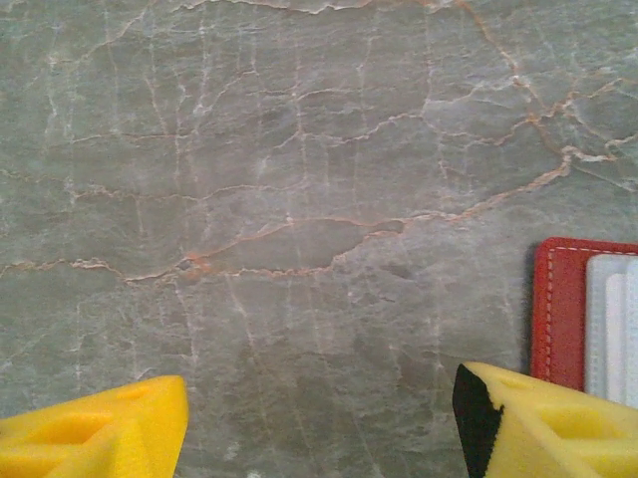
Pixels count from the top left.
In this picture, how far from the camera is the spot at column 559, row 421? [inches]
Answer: About 2.8 in
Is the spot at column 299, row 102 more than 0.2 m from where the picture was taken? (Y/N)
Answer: N
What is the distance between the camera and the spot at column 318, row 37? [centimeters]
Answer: About 13.9 cm
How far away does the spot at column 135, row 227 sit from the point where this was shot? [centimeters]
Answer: About 14.1 cm
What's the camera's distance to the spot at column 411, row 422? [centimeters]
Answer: About 11.6 cm
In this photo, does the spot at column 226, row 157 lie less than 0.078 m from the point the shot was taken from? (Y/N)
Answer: N
